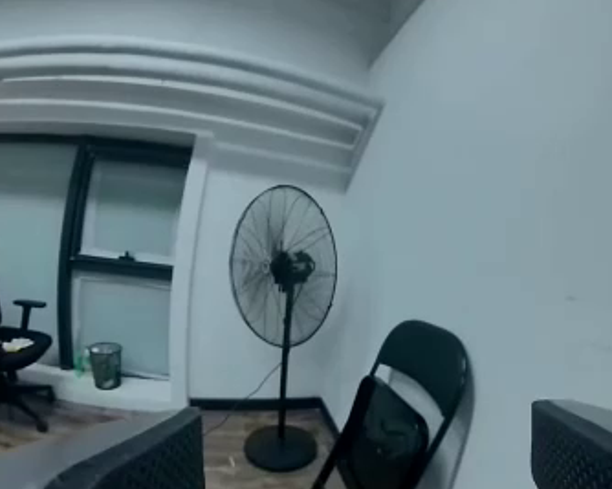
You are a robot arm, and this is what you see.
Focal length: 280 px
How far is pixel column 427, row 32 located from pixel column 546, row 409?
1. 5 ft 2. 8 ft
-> 1
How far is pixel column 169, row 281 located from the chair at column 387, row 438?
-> 6 ft
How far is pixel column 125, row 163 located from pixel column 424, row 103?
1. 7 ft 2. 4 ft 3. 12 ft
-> 1
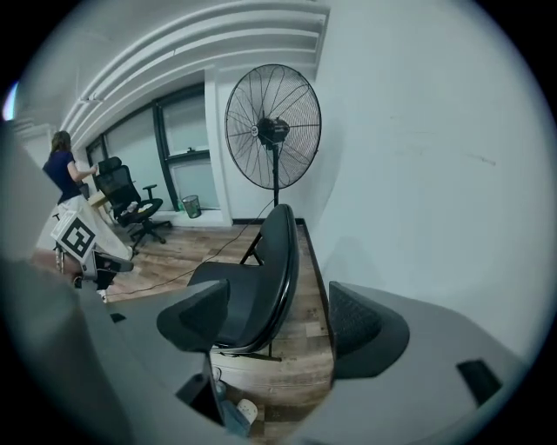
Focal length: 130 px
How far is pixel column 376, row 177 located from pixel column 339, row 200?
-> 1 ft
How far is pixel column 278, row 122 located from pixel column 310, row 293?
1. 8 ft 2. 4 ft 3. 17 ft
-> 2
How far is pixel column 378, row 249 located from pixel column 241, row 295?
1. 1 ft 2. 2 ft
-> 2
